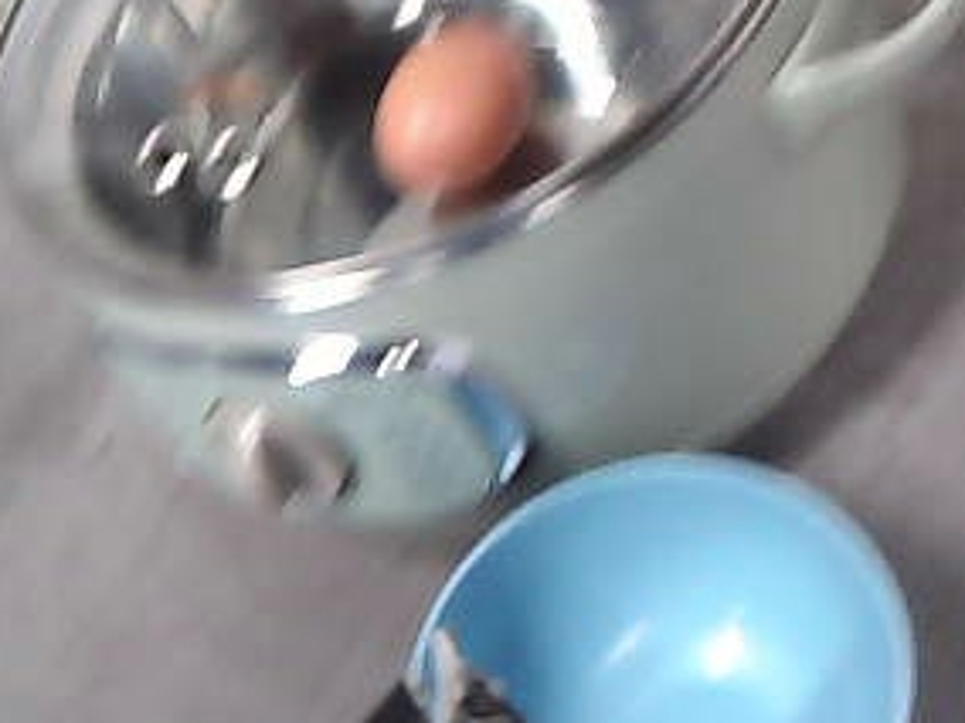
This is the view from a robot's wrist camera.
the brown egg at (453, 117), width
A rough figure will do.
4 cm
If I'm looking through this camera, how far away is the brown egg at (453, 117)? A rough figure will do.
45 cm
